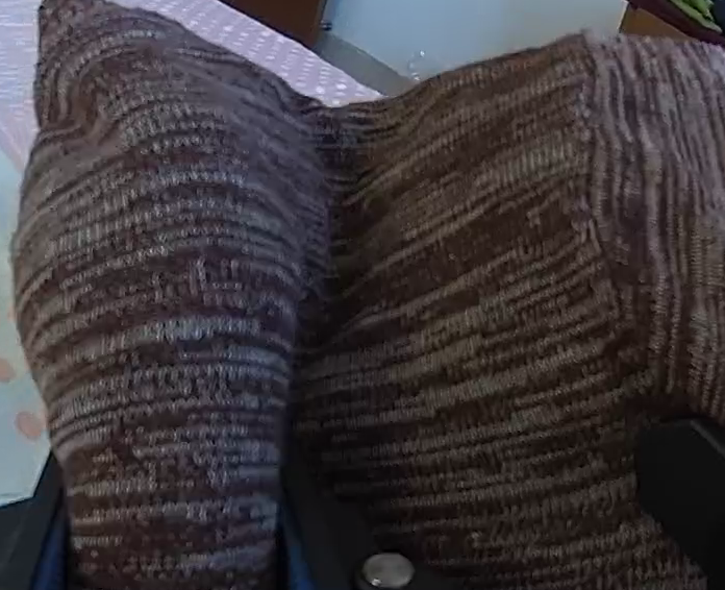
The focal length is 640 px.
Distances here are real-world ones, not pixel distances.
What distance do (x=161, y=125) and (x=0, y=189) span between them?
268mm

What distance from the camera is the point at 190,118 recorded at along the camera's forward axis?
129 millimetres

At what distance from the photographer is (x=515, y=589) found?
10.9cm

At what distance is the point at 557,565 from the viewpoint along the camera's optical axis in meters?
0.106

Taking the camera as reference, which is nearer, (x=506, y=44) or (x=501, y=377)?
(x=501, y=377)

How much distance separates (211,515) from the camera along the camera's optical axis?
88 mm

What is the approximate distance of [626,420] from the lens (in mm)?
105

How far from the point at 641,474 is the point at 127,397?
0.090 metres

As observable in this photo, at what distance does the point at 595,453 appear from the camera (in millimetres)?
108

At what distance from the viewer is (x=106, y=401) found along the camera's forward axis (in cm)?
9.8

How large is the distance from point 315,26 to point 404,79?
42.8cm

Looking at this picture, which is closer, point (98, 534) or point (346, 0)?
point (98, 534)

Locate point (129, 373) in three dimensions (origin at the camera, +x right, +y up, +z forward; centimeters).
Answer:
(-3.8, -1.3, 10.0)

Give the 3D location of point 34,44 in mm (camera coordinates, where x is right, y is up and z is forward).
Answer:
(-286, 234, 496)

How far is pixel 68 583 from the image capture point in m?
0.080

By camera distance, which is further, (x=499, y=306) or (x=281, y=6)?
(x=281, y=6)

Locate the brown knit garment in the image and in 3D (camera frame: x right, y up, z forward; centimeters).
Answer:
[181, 310], at (-3.1, -0.3, 10.7)

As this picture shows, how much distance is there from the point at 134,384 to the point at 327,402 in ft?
0.140
